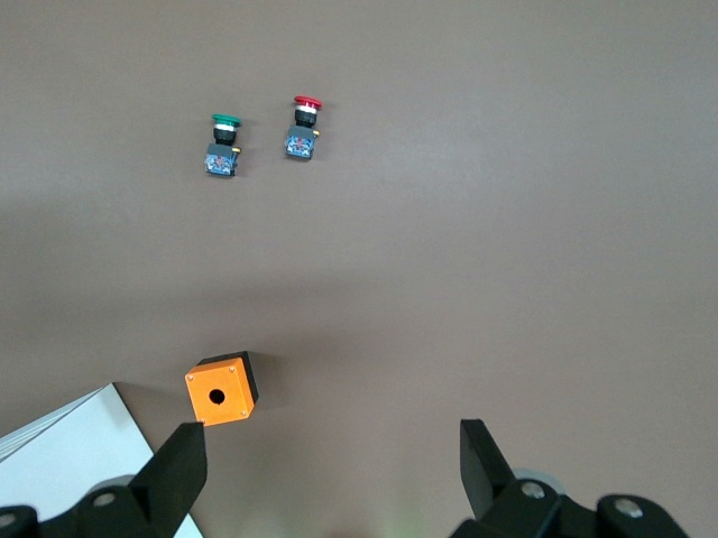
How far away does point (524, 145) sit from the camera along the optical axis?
1.992 ft

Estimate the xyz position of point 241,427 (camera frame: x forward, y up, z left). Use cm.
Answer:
(66.5, -24.2, 18.4)

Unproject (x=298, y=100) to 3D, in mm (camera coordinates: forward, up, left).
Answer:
(576, 227, 83)

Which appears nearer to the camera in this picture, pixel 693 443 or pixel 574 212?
pixel 574 212

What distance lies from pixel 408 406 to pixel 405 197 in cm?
31.4

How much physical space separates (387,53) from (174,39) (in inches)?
11.46

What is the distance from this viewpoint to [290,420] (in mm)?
664

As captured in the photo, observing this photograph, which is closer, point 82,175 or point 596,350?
point 82,175

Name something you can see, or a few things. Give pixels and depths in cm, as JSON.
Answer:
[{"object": "orange box", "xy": [221, 389], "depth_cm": 58.9}, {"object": "red button", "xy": [303, 124], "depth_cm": 58.6}]

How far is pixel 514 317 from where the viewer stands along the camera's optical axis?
64.2 cm

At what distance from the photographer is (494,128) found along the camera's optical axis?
604 mm

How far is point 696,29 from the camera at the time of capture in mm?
585

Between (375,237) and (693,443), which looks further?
(693,443)

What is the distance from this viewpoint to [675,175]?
0.612 metres

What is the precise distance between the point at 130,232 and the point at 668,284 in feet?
2.588

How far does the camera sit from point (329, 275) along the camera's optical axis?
632 mm

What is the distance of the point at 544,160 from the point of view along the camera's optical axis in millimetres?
610

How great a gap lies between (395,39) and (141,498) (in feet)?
2.010
